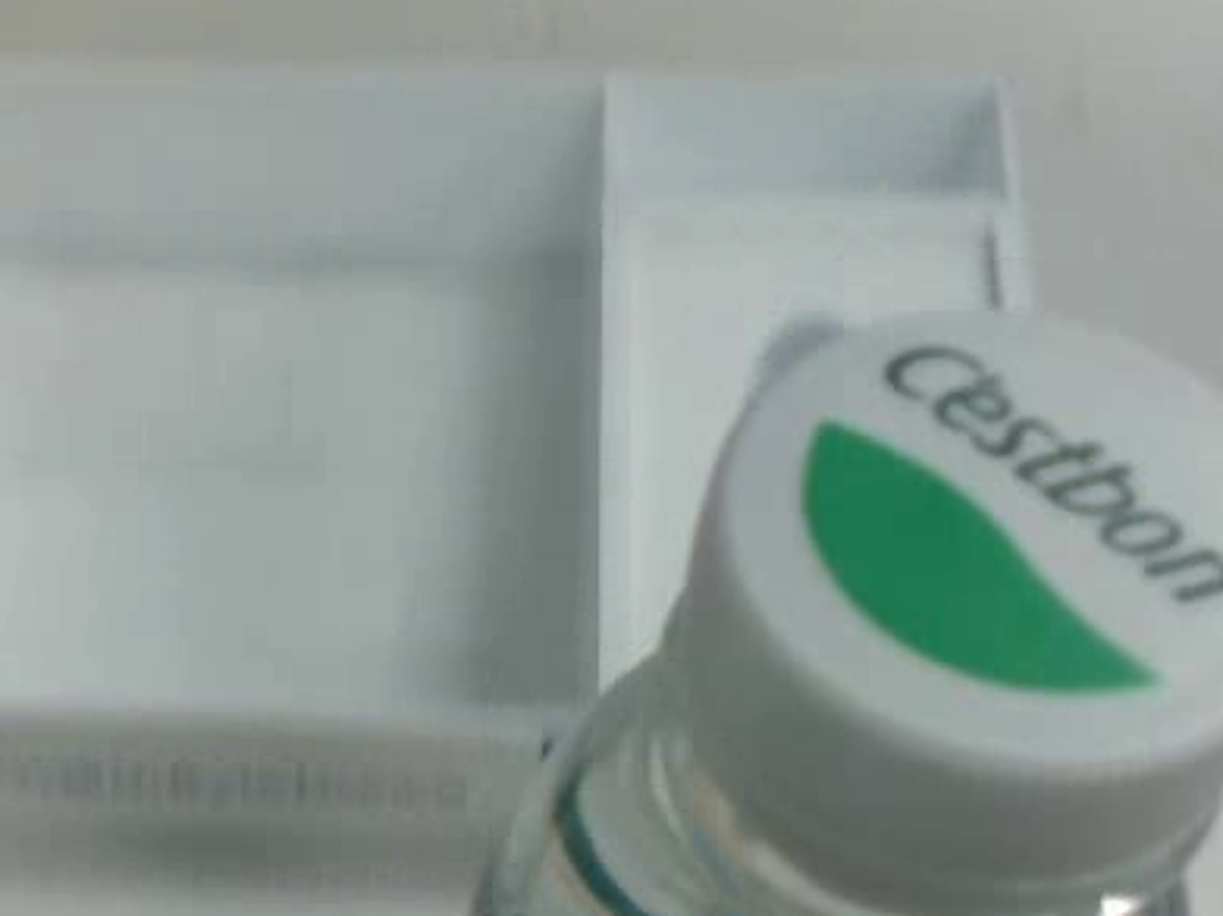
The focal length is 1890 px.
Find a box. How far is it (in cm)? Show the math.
Location: (233, 494)
Endpoints: (390, 846), (414, 68)
Apparent size = √((414 − 390)² + (846 − 68)²) = 778 px
Actual size ≈ 20.6 cm
Depth = focal length × actual size ÷ apparent size = 1890 × 20.6 ÷ 778 = 50.0 cm
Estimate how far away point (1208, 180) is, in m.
0.57
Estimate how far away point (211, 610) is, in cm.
52.0
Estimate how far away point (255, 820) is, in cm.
47.2
